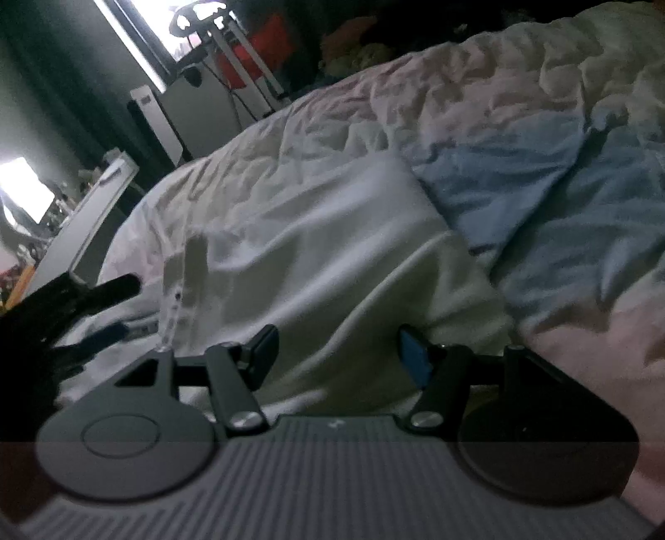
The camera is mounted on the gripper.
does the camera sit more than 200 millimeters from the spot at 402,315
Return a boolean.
false
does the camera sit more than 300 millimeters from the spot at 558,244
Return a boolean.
false
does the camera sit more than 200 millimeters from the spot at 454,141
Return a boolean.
true
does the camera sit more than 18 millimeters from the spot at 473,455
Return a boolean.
true
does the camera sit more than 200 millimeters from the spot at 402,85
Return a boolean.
true
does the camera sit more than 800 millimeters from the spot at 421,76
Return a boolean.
false
